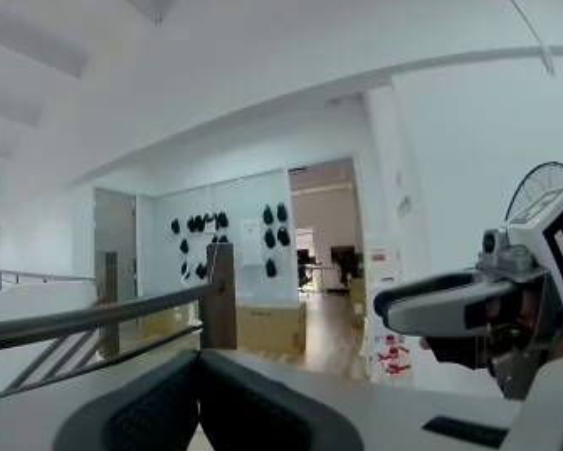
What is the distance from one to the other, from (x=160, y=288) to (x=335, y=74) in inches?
153.14

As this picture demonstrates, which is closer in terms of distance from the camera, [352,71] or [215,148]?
[352,71]

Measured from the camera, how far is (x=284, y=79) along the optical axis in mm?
1512

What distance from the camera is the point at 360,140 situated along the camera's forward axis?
327.2 cm

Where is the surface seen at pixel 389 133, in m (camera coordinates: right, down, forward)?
(0.863, -0.696, 1.996)

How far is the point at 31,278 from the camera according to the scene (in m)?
2.673

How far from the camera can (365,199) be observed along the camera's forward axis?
3205mm

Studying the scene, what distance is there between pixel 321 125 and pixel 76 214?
3.548 m

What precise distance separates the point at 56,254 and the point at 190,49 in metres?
3.049

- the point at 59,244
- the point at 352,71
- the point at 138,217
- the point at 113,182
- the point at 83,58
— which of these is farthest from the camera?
the point at 138,217

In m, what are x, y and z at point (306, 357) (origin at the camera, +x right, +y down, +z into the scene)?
(0.336, 1.429, 2.704)

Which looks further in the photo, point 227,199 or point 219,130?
point 227,199

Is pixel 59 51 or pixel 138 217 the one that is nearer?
pixel 59 51

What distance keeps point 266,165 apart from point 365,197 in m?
1.374

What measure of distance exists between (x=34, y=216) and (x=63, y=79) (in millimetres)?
2238

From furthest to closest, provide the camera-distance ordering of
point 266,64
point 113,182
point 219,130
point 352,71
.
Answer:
point 113,182, point 219,130, point 266,64, point 352,71

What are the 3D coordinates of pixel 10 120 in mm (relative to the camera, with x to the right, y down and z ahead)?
(-3804, -1661, 2156)

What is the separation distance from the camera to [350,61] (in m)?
1.403

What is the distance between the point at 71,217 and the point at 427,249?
3631 mm

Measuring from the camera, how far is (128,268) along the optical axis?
3.476 metres

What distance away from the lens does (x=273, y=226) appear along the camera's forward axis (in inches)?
137.20

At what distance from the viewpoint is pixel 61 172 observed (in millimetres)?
2228

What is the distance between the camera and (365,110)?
327.2 centimetres
